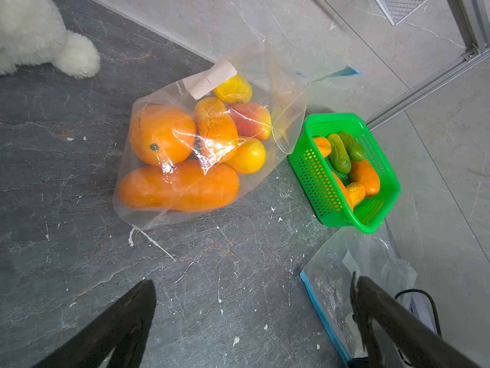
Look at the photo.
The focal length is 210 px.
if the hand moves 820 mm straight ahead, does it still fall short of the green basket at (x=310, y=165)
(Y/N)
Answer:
N.
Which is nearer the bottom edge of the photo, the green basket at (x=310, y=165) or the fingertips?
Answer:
The fingertips.
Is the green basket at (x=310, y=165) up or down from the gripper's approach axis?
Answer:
Down.
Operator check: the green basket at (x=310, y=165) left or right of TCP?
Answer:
Right.
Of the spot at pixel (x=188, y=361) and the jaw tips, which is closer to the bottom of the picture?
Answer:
The spot at pixel (x=188, y=361).
